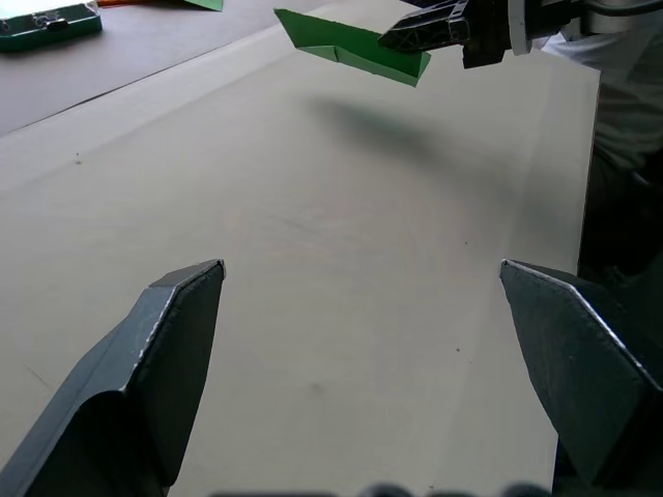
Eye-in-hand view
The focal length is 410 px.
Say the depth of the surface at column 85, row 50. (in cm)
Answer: 36.9 cm, roughly.
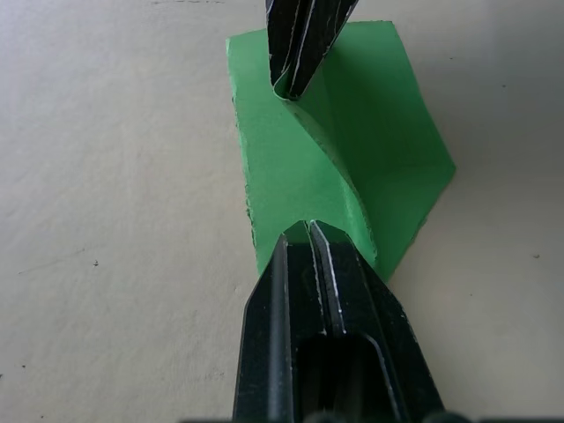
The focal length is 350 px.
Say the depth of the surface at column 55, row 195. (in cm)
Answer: 11.3 cm, roughly.
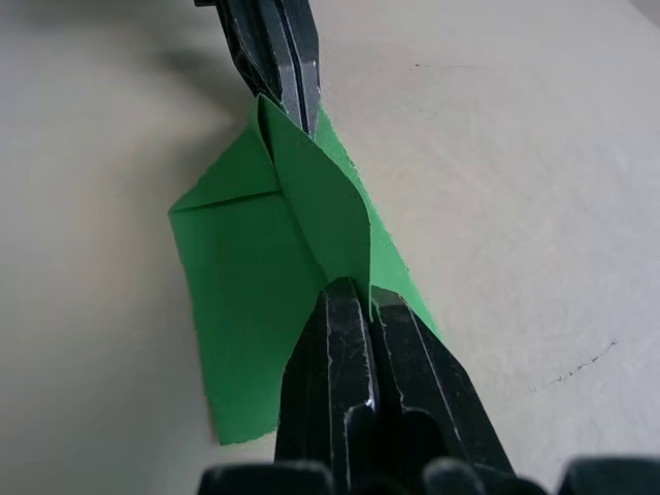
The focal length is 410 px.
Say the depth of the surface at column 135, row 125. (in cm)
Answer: 15.4 cm, roughly.
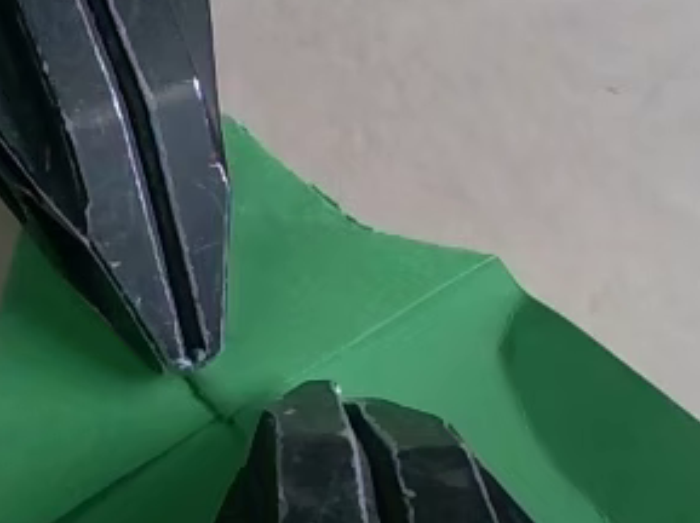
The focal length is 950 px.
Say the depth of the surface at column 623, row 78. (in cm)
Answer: 15.7 cm, roughly.
